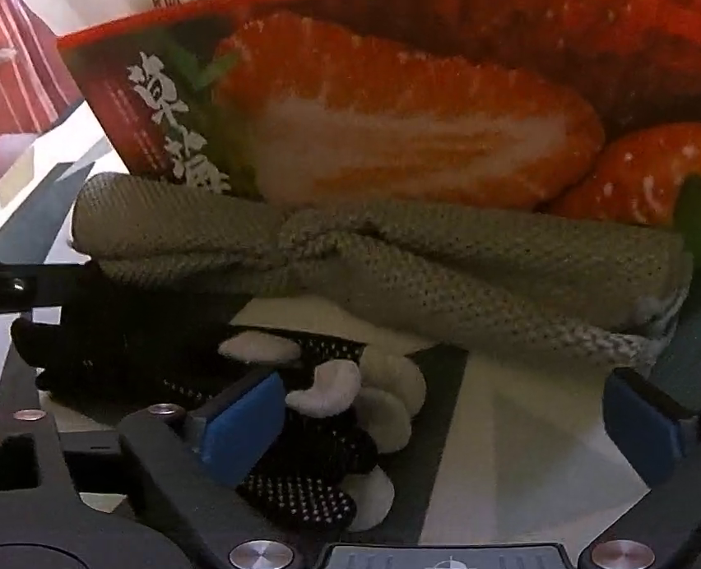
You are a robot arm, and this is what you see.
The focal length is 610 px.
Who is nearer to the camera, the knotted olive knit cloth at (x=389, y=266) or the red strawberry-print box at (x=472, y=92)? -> The red strawberry-print box, it seems.
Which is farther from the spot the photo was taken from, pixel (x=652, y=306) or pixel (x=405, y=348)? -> Pixel (x=405, y=348).
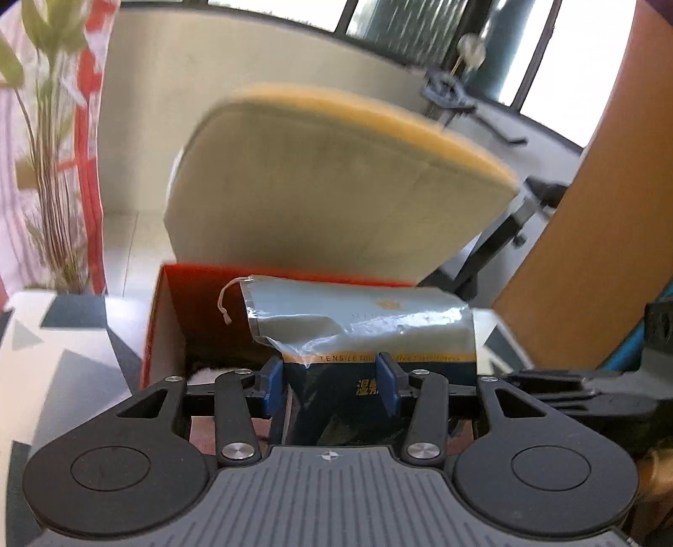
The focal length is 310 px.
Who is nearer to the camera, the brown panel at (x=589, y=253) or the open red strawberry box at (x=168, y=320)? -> The open red strawberry box, it seems.
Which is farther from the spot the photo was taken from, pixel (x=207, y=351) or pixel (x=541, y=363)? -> Pixel (x=541, y=363).
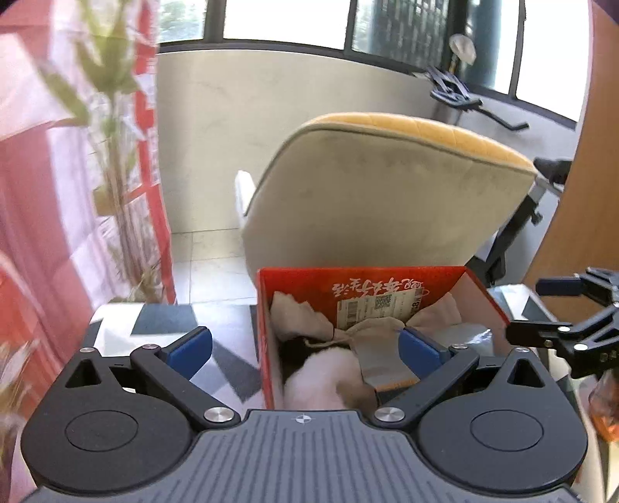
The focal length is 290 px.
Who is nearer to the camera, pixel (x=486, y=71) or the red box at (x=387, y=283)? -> The red box at (x=387, y=283), it seems.
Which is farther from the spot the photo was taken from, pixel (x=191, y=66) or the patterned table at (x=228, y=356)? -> Pixel (x=191, y=66).
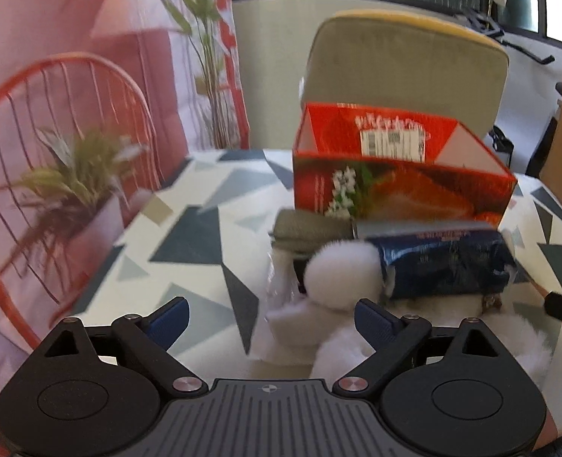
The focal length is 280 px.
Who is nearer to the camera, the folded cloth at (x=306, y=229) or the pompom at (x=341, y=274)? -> The pompom, it seems.
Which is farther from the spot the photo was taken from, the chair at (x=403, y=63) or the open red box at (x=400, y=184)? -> The chair.
